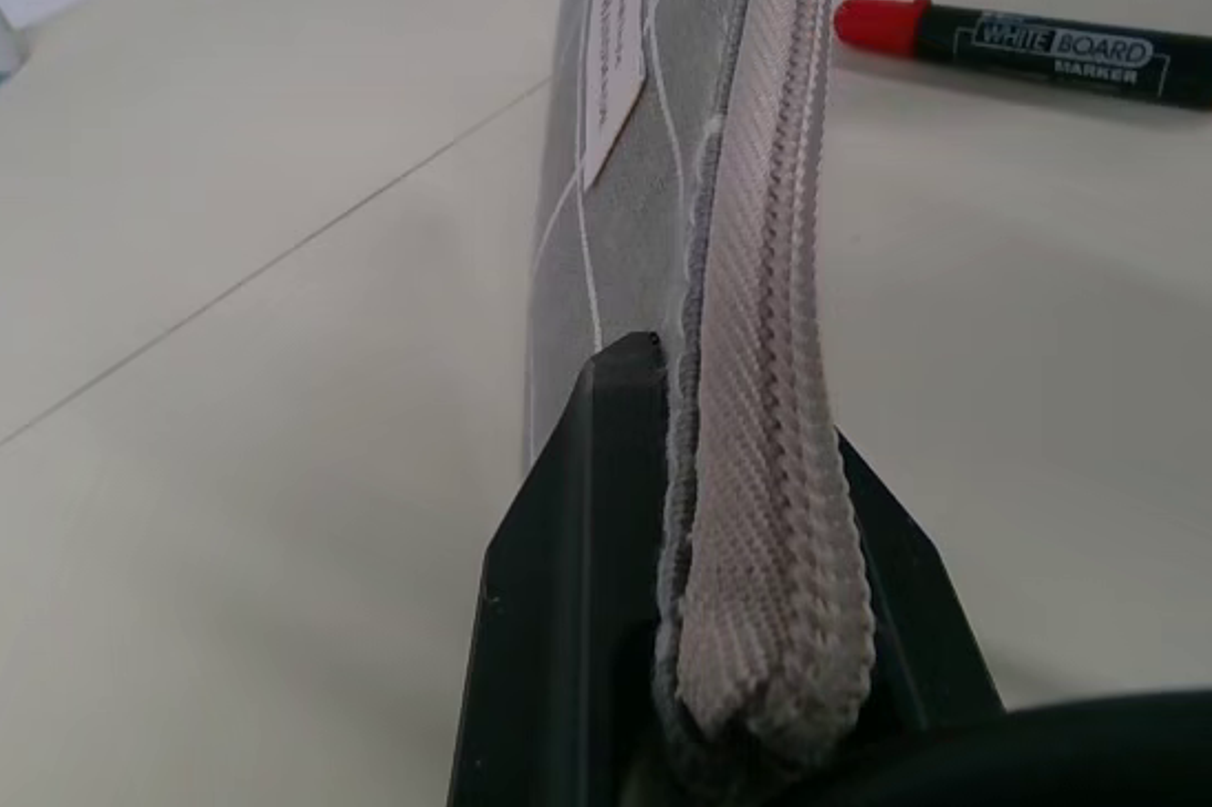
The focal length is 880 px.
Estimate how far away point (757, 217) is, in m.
0.069
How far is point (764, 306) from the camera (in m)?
0.066
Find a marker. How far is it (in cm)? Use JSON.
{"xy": [1206, 74], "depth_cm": 22.5}
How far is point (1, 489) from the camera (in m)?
0.229
